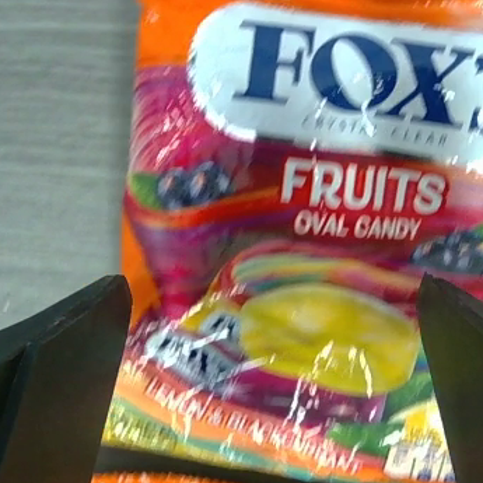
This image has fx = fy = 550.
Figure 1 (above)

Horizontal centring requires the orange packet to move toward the left.
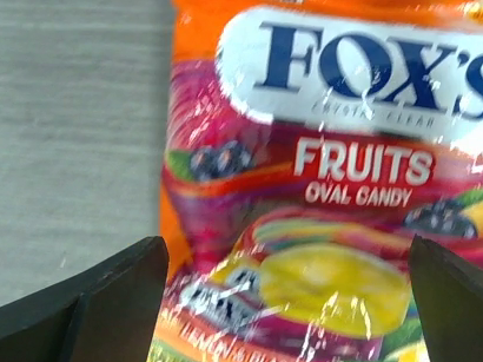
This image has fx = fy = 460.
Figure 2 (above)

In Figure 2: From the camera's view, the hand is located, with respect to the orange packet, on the left.
